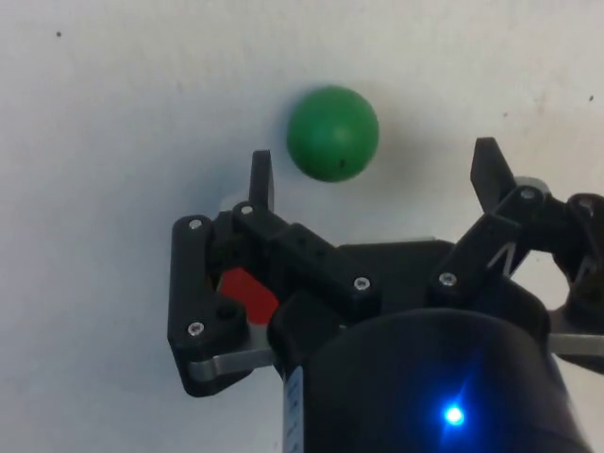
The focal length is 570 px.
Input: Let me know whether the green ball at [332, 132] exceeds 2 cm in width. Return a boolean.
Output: True
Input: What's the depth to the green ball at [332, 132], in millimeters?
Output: 252 mm.
